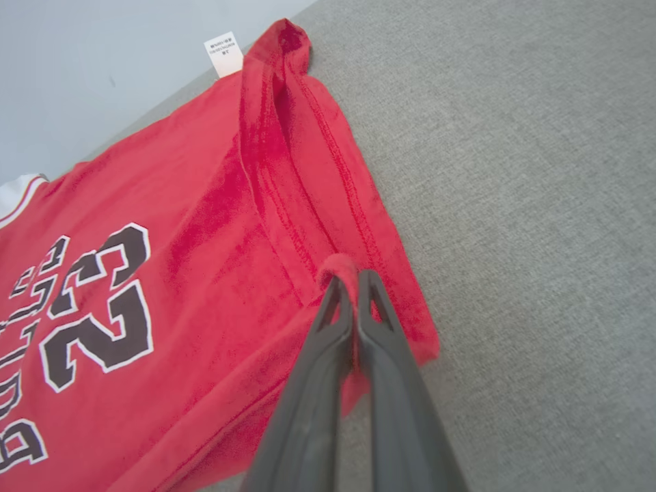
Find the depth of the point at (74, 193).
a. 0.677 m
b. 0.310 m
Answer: b
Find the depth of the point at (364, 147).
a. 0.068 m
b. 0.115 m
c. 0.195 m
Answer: c
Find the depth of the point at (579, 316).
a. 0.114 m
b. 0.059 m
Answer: a
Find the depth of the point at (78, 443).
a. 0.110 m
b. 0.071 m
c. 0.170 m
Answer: c
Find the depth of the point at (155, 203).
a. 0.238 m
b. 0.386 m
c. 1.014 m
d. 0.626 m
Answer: a
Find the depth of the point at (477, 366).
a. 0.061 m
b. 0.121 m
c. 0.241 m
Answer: b
